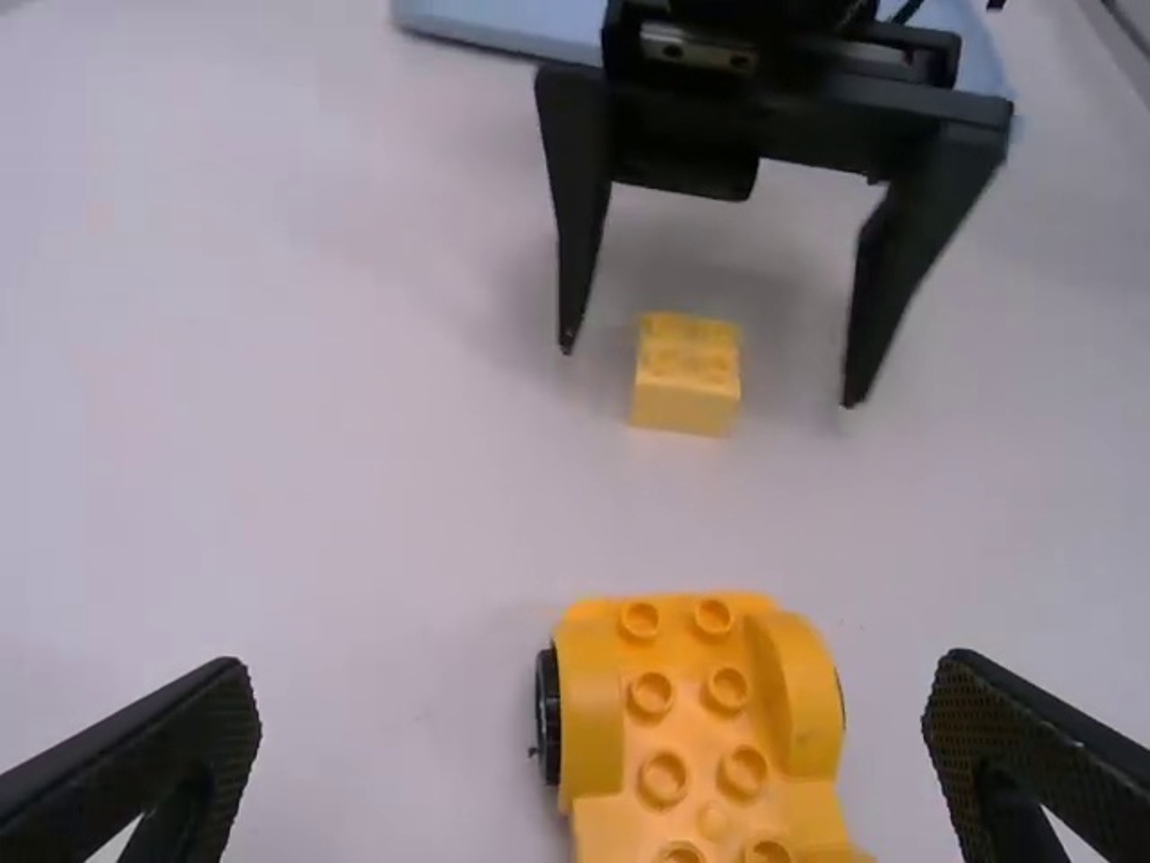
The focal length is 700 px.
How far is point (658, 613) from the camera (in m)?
0.153
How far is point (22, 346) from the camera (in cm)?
21.6
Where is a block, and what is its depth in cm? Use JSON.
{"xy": [689, 374], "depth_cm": 21.3}
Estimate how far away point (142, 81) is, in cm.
34.2
